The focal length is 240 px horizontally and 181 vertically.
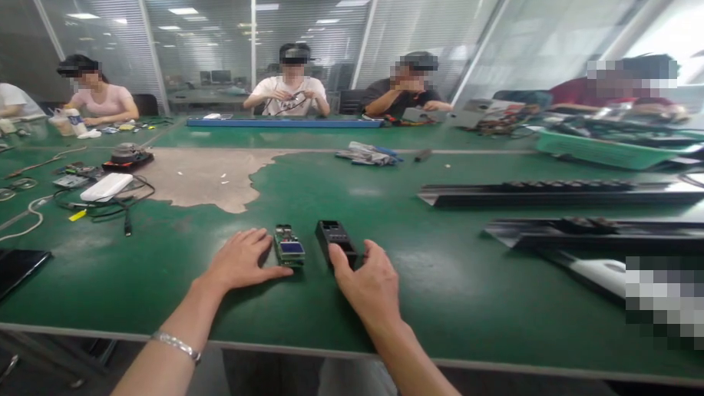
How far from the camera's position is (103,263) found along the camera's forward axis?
314mm

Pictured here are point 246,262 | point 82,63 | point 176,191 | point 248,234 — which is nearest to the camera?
point 246,262

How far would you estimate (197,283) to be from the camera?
31.4 cm

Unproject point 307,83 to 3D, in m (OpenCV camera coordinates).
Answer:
(-0.263, -1.066, 1.629)

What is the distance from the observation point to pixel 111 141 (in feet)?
2.811

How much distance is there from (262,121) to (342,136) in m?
0.558

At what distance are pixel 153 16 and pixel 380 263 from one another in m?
8.648

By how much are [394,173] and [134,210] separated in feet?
2.771

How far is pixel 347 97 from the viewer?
2329 millimetres

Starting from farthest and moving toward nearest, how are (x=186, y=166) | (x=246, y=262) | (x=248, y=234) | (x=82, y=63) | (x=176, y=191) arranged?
(x=82, y=63) → (x=186, y=166) → (x=176, y=191) → (x=248, y=234) → (x=246, y=262)

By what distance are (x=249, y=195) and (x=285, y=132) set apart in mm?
1091

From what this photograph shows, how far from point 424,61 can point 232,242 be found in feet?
6.950

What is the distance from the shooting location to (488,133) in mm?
1583

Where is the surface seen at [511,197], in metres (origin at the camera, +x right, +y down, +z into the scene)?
(0.345, -0.014, 0.791)

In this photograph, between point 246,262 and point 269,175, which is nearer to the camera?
point 246,262

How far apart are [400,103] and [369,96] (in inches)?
8.87

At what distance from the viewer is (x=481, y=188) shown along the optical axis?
0.794 m

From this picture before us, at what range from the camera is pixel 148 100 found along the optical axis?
58.56 inches

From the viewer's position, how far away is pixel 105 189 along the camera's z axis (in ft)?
1.444

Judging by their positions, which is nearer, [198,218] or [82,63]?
[198,218]

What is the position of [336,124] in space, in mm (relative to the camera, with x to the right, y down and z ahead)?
(-69, -573, 1477)

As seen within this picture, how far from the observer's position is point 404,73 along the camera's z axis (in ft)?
5.793
